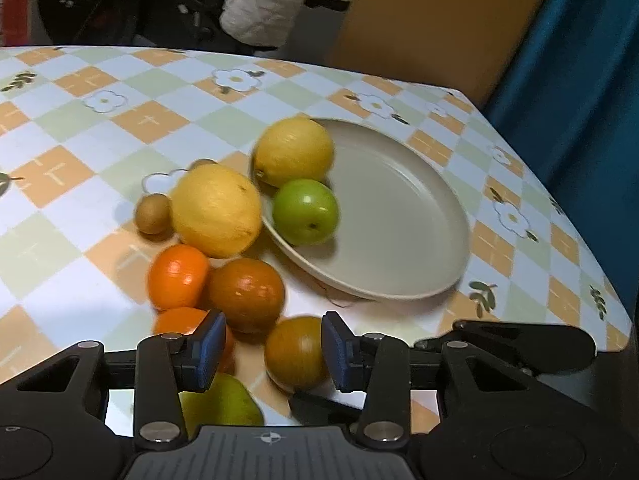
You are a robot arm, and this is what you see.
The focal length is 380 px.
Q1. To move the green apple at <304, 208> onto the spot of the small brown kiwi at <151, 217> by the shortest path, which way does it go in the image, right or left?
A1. left

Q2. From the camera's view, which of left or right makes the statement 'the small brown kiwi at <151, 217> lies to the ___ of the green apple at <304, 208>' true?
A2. left

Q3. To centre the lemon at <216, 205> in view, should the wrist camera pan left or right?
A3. left

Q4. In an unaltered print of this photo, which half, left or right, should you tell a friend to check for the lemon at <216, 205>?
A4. left

